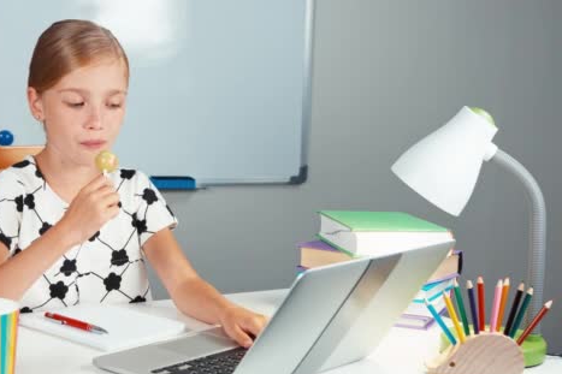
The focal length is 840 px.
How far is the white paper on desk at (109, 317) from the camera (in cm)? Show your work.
Opposite edges: (20, 324), (185, 330)
True span across the view ≈ 22.4 cm
Apparent span = √((185 − 20)² + (330 − 324)²) = 165 px
Distance from the camera = focal length × true span ÷ apparent span = 840 × 22.4 ÷ 165 = 114.0 cm
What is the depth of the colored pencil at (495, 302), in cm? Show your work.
Opposite edges: (499, 279), (492, 332)
True span across the view ≈ 6.5 cm
Apparent span = √((499 − 492)² + (332 − 279)²) = 53 px
Distance from the camera = focal length × true span ÷ apparent span = 840 × 6.5 ÷ 53 = 103.0 cm
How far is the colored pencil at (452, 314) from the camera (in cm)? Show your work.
Opposite edges: (446, 292), (462, 342)
True span across the view ≈ 6.2 cm
Apparent span = √((462 − 446)² + (342 − 292)²) = 52 px
Distance from the camera = focal length × true span ÷ apparent span = 840 × 6.2 ÷ 52 = 100.2 cm
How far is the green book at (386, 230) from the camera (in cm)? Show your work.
Opposite edges: (318, 233), (453, 235)
True span across the view ≈ 20.4 cm
Apparent span = √((453 − 318)² + (235 − 233)²) = 135 px
Distance from the camera = focal length × true span ÷ apparent span = 840 × 20.4 ÷ 135 = 126.9 cm
